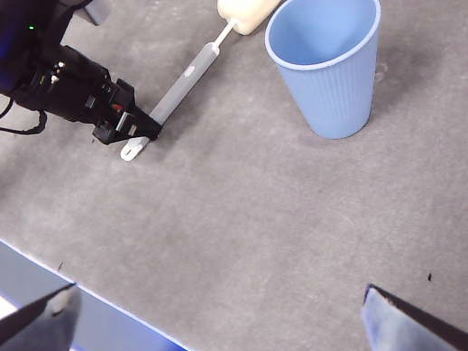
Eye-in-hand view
the cup at pixel (325, 63) depth along approach from the gripper tips: 181 mm.
end effector tip to the brush at pixel (186, 81) distance: 366 mm.
the cup at pixel (325, 63) up/down offset (gripper frame): 68 mm up.
the cup at pixel (325, 63) offset from gripper (L/R): 70 mm right.
